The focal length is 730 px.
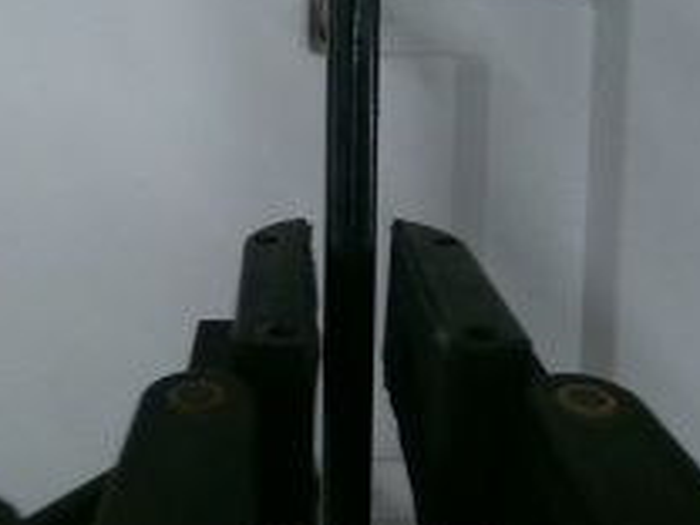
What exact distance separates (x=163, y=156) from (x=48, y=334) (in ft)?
0.144

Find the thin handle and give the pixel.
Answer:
[348,75]

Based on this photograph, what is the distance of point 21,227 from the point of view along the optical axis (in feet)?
0.456

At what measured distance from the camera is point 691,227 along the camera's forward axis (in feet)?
0.483

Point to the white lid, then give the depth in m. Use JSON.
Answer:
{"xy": [102, 75], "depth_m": 0.134}

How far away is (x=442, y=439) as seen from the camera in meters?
0.079

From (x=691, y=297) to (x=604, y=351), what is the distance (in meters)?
0.019

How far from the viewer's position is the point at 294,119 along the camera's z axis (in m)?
0.138

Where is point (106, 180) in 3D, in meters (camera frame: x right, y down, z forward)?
(-0.048, -0.016, 0.138)

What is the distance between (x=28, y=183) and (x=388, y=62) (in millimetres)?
74

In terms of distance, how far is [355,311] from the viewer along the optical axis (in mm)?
90

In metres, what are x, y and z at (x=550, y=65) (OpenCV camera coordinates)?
(0.037, -0.037, 0.141)

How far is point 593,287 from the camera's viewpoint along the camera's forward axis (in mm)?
149

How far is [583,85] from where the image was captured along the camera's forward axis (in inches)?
5.60

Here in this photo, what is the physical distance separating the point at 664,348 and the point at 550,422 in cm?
8.9

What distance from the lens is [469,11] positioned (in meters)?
0.138
